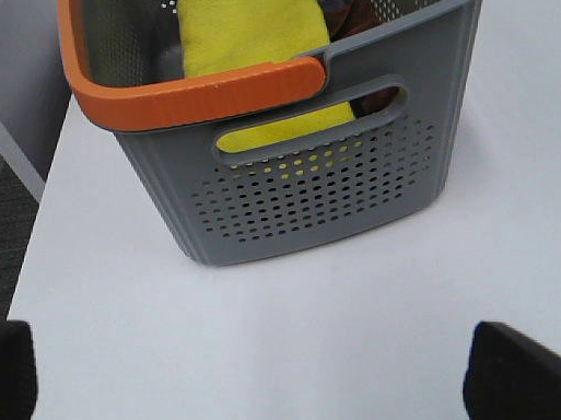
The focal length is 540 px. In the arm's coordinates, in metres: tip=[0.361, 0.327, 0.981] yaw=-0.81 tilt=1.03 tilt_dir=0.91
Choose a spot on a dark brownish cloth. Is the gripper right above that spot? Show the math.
Dark brownish cloth: at (354, 16)
Where the gripper would land: below the picture
Error right in the picture ≈ 0.052 m
Error up in the picture ≈ 0.400 m
Picture right, in the arm's axes = (cos(yaw), sin(yaw)) = (cos(-0.81), sin(-0.81)) = (0.689, -0.724)
Picture up, in the arm's axes = (-sin(yaw), cos(yaw)) = (0.724, 0.689)
Move = error right · picture right + error up · picture up = 0.052 · (0.689, -0.724) + 0.400 · (0.724, 0.689) = (0.325, 0.238) m
Goal = tip + move = (0.361, 0.327) + (0.325, 0.238) = (0.686, 0.565) m
Distance to move = √(0.325² + 0.238²) = 0.403 m
Lined up (within 0.02 m)? 0.403 ≥ 0.02, so no
